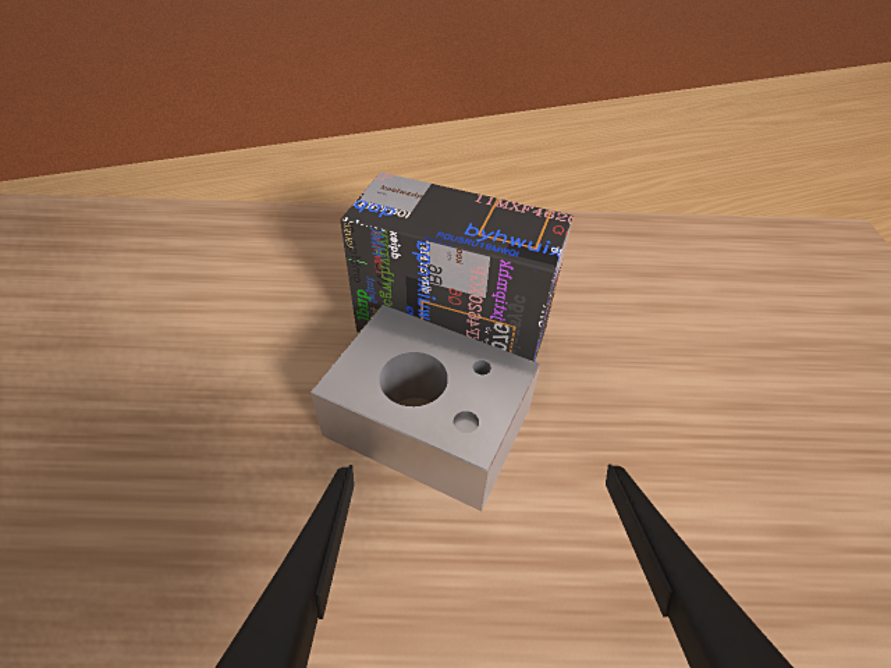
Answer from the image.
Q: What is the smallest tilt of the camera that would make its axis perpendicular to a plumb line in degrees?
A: roughly 48 degrees
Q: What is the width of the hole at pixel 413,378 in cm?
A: roughly 2.7 centimeters
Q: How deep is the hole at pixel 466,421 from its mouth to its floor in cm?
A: roughly 0.3 centimeters
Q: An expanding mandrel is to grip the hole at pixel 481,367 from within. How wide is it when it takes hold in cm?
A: roughly 0.7 centimeters
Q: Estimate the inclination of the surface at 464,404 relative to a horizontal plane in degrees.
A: roughly 1 degree
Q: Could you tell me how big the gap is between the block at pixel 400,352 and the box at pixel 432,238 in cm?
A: roughly 0.5 centimeters
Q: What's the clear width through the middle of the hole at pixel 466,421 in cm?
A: roughly 1.0 centimeters
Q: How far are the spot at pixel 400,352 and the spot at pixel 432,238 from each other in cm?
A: roughly 4.8 centimeters
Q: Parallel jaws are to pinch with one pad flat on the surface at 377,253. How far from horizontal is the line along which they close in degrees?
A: roughly 0 degrees
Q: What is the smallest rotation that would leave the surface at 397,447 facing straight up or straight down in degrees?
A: roughly 90 degrees
